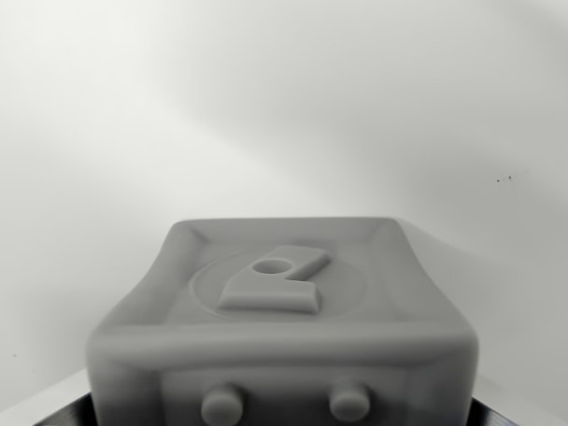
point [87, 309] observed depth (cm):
12.5
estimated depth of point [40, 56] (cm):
10.7
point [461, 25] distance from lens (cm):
10.5
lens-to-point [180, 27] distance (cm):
10.5
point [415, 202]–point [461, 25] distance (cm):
4.1
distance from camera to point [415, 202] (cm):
11.6
